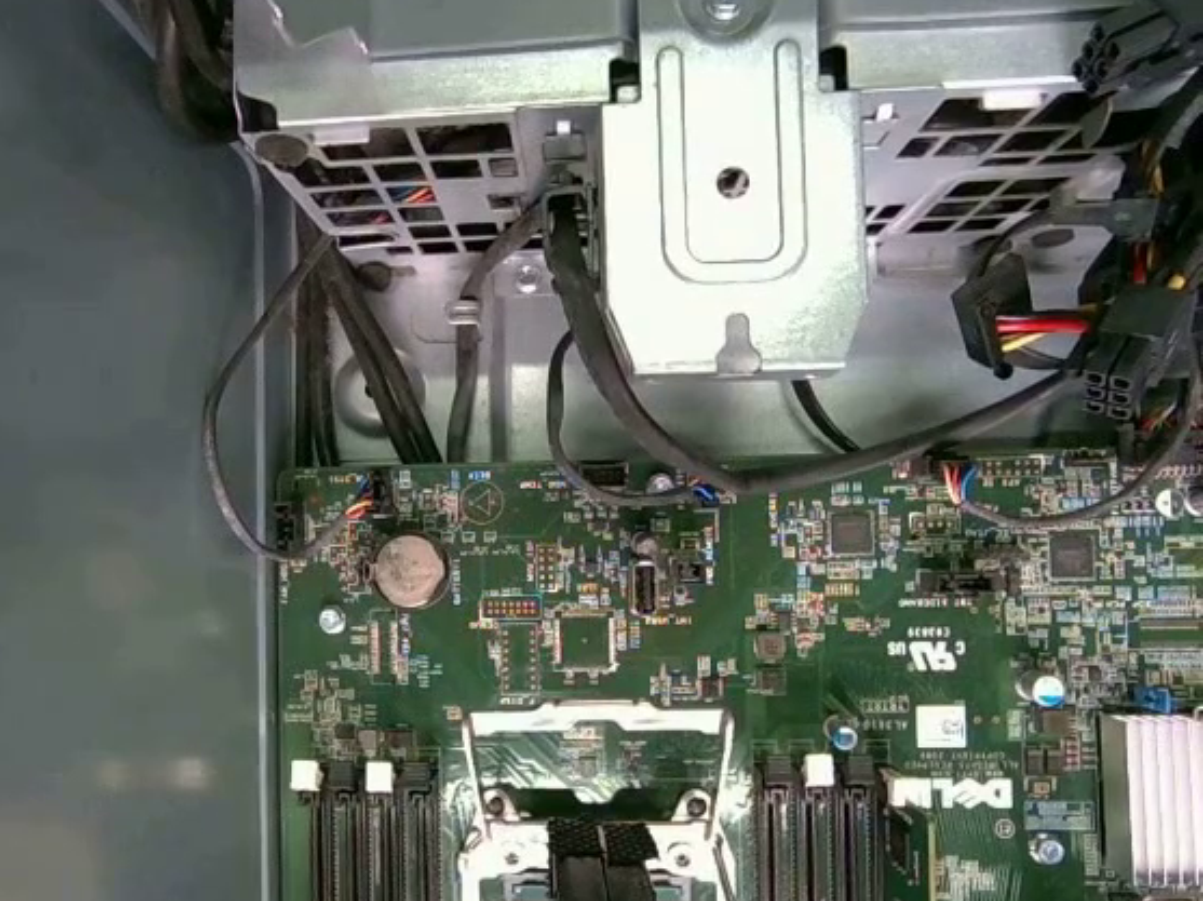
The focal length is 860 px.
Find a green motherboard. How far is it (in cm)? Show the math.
Location: (864, 627)
Edge pixels: (281, 732), (1100, 732)
Apparent span = 1100 - 281 = 819 px
Physical span: about 22.6 cm
Depth = focal length * physical span / apparent span = 860 * 22.6 / 819 = 23.7 cm
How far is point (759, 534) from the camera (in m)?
0.24
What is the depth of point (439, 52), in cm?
16.6
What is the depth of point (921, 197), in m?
0.21
